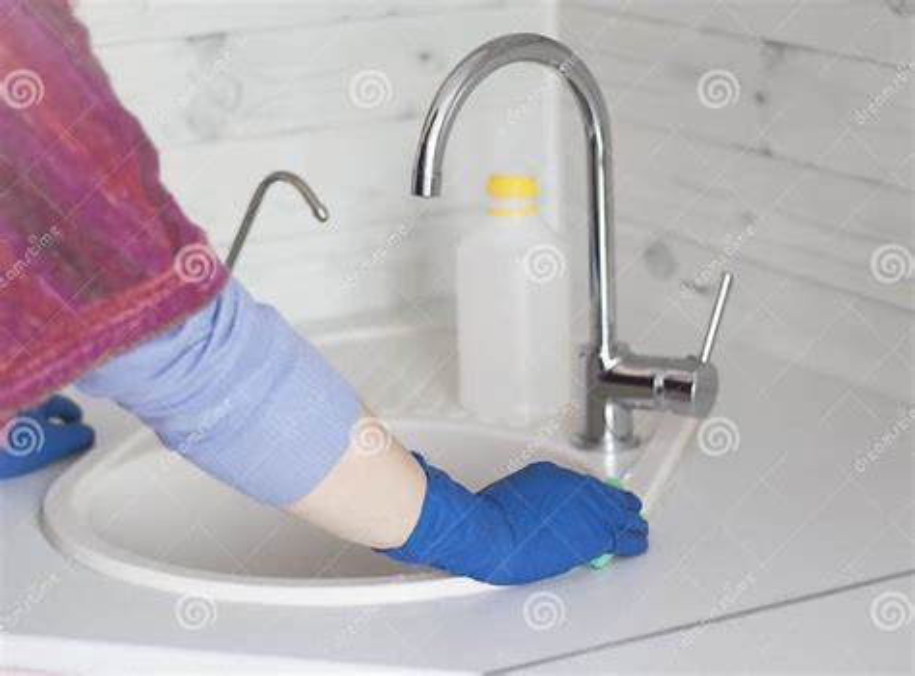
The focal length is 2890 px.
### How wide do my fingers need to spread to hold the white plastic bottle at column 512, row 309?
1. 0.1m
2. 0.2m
1

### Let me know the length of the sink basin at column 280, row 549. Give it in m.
0.5m

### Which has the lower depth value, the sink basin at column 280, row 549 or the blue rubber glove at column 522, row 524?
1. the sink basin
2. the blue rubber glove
2

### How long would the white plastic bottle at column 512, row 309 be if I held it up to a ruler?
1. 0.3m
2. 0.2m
2

